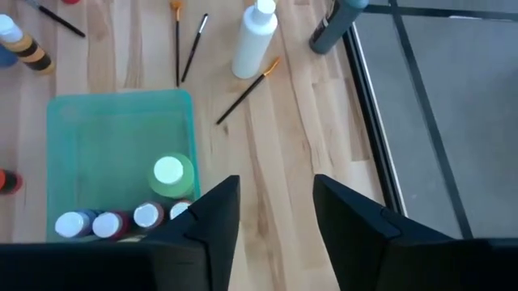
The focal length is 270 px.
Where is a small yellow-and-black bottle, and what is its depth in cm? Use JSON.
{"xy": [17, 40], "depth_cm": 34.2}
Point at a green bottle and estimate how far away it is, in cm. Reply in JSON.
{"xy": [171, 173], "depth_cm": 26.2}
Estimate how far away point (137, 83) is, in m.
0.443
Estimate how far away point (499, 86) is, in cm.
188.7
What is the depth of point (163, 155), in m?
0.423
